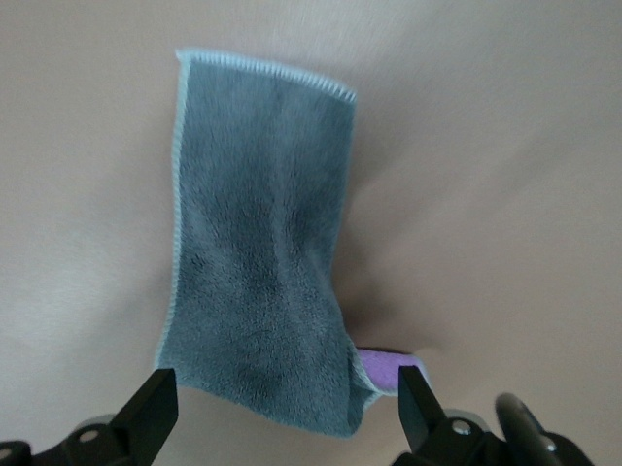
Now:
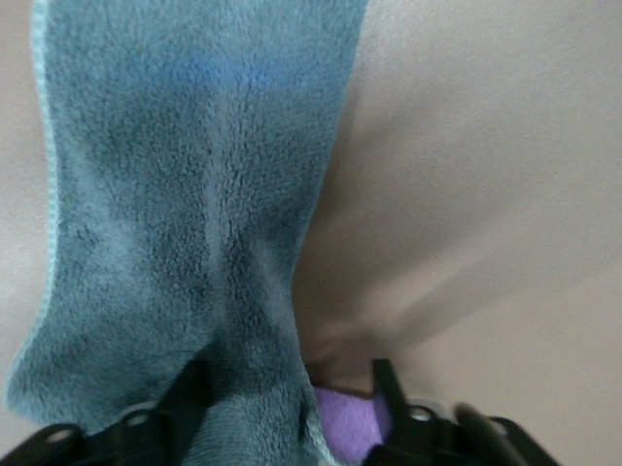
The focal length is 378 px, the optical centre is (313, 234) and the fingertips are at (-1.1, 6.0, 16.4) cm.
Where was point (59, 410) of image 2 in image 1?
[192, 374]
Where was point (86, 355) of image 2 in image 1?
[201, 340]
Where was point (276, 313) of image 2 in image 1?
[325, 292]
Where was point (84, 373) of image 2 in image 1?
[202, 351]
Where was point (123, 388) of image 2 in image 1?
[228, 359]
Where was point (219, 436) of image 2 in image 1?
[295, 385]
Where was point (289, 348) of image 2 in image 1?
[336, 313]
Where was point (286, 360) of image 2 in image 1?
[335, 321]
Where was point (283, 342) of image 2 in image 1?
[332, 309]
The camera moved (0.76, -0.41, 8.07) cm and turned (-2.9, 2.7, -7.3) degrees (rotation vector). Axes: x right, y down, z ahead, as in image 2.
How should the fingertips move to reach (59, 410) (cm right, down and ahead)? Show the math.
Same point in image 1: (192, 374)
Lens distortion: small
Without the rotation = (192, 374) rotated by (2.9, -2.7, 7.3) degrees = (159, 337)
Disparity in x = 159 − 59 = 100 px
Pixels from centre = 159 − 313 = -154 px
Depth = (focal length × move right − pixels from centre × move ahead) ÷ disparity = (378 × 0.76 − (-154) × 8.07) ÷ 100 = (287.28 − (-1242.78)) ÷ 100 = 1530.06 ÷ 100 = 15.3 cm
Right of the camera = (x − centre x) × depth ÷ focal length = (59 − 313) × 15.3 ÷ 378 = -10.3 cm
Down from the camera = (y − centre y) × depth ÷ focal length = (410 − 234) × 15.3 ÷ 378 = 7.1 cm
From the fingertips = (right, down, depth) − fingertips = (-10.3, 7.1, 15.3) − (-1.1, 6.0, 16.4) = (-9.2, 1.1, -1.1) cm
Between the fingers? no
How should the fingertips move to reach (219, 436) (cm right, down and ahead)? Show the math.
Same point in image 1: (295, 385)
Lens distortion: small
Without the rotation = (295, 385) rotated by (2.9, -2.7, 7.3) degrees = (260, 359)
Disparity in y = 359 − 436 = -77 px
Pixels from centre = 359 − 234 = 125 px
Depth = (focal length × move down − pixels from centre × move ahead) ÷ disparity = (378 × (-0.41) − 125 × 8.07) ÷ (-77) = (-154.98 − 1008.75) ÷ (-77) = -1163.73 ÷ (-77) = 15.1 cm
Right of the camera = (x − centre x) × depth ÷ focal length = (219 − 313) × 15.1 ÷ 378 = -3.8 cm
Down from the camera = (y − centre y) × depth ÷ focal length = (436 − 234) × 15.1 ÷ 378 = 8.1 cm
From the fingertips = (right, down, depth) − fingertips = (-3.8, 8.1, 15.1) − (-1.1, 6.0, 16.4) = (-2.7, 2.1, -1.3) cm
Between the fingers? no
